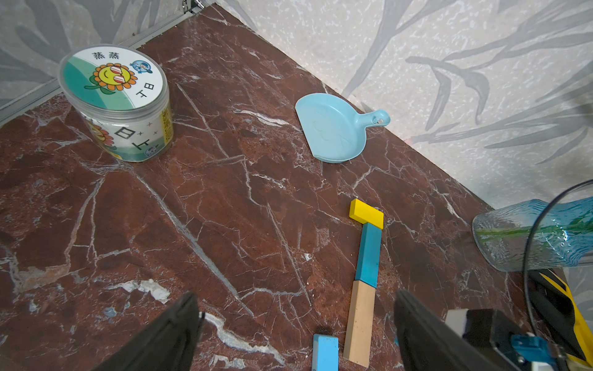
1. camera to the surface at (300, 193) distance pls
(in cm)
33.7 centimeters
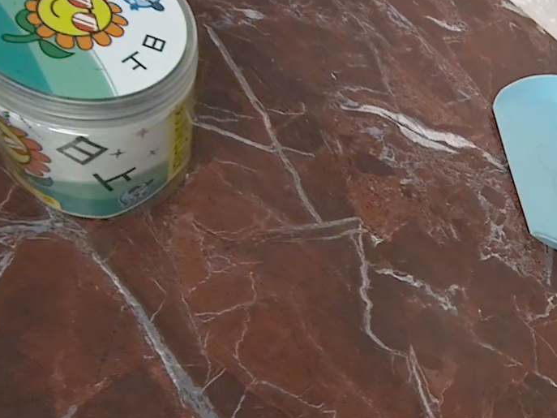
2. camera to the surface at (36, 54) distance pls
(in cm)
25.0 centimeters
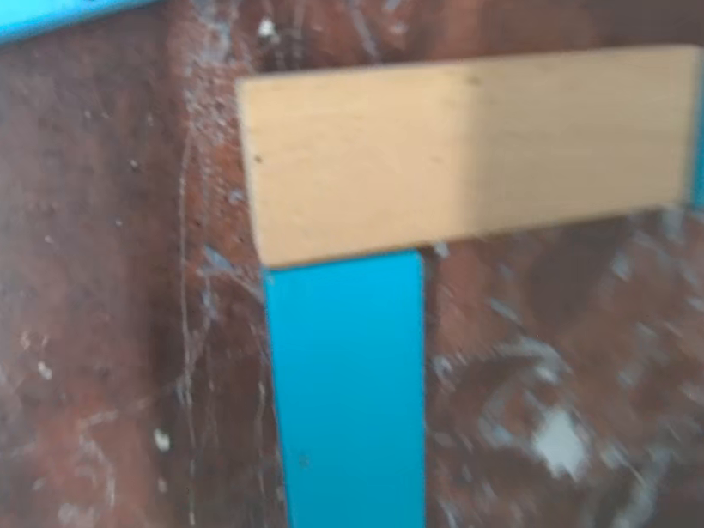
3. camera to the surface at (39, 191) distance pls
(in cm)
10.1 centimeters
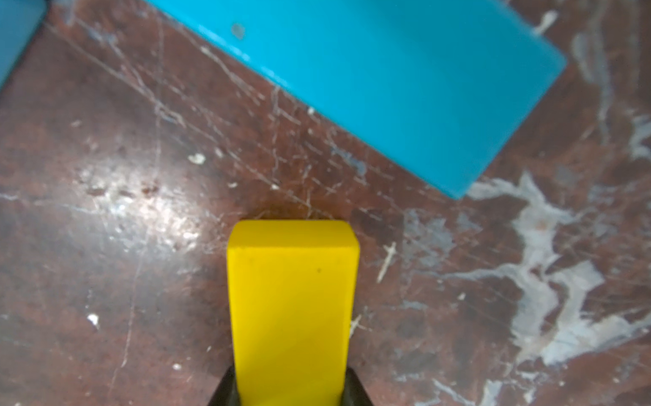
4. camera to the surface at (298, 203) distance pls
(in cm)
7.5 centimeters
